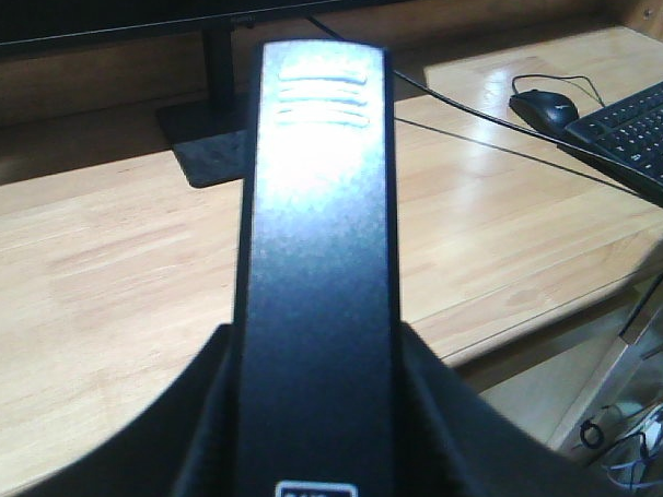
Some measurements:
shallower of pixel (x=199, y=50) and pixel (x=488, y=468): Pixel (x=488, y=468).
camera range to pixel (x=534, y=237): 56.4 centimetres.
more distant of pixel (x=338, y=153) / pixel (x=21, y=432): Pixel (x=21, y=432).
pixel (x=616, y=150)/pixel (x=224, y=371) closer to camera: Pixel (x=224, y=371).
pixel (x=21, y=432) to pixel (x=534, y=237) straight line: 48.6 centimetres.
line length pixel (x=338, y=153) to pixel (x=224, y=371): 4.8 centimetres.
